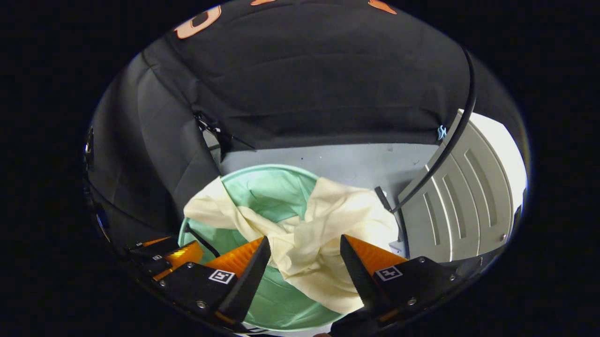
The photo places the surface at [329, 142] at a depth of 99 centimetres.
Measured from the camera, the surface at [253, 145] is 106 centimetres away.
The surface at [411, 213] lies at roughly 53 centimetres from the camera.
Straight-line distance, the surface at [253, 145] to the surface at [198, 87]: 64 centimetres.
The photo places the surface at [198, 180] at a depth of 74 centimetres.
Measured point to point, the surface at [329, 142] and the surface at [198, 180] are 88 centimetres apart.
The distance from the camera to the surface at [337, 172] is 89 centimetres.
